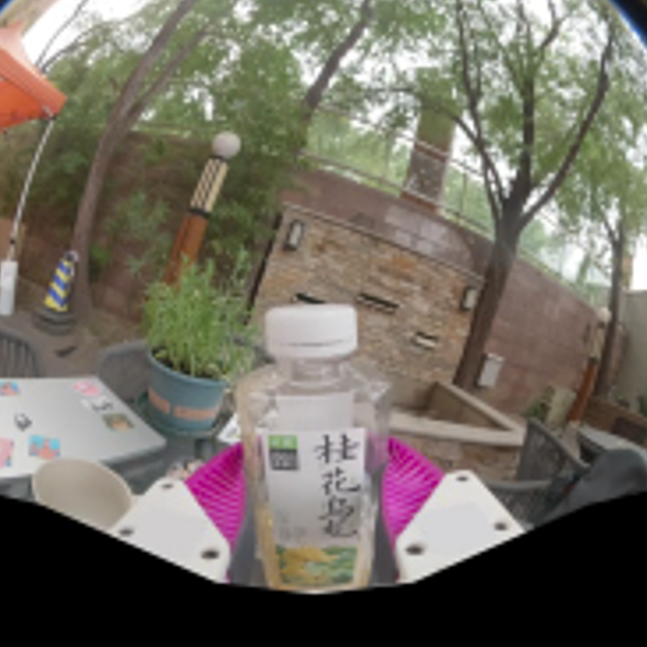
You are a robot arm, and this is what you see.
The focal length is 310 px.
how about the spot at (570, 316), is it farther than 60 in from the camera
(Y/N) Y
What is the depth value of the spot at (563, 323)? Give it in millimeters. 3729 mm
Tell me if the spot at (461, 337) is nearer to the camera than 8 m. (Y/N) Y
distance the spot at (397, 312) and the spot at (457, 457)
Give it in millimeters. 1883 mm
